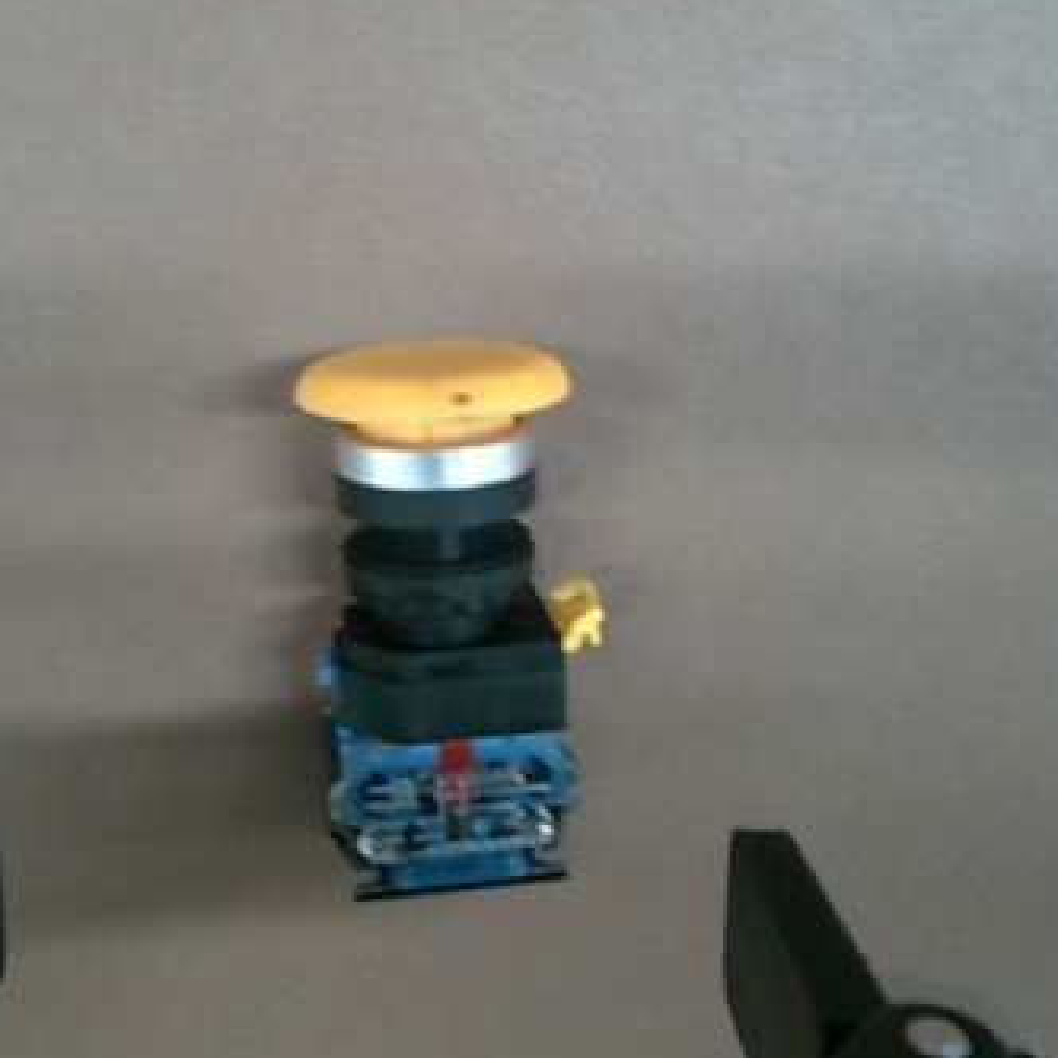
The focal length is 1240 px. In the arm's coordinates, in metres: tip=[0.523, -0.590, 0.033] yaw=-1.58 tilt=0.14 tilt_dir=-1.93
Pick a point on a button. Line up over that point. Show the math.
Button: pixel (441, 613)
Where the gripper would land: (360, 857)
Gap right in the image ≈ 0.012 m
Gap up in the image ≈ 0.036 m
Image right, in the arm's axes = (cos(yaw), sin(yaw)) = (cos(-1.58), sin(-1.58)) = (-0.009, -1.000)
Image up, in the arm's axes = (-sin(yaw), cos(yaw)) = (1.000, -0.009)
Move = gap right · image right + gap up · image up = 0.012 · (-0.009, -1.000) + 0.036 · (1.000, -0.009) = (0.036, -0.012) m
New position = tip + move = (0.523, -0.590) + (0.036, -0.012) = (0.559, -0.602) m
Distance to move = √(0.036² + (-0.012)²) = 0.038 m
Lined up before moving (within 0.02 m)? 0.038 ≥ 0.02, so no
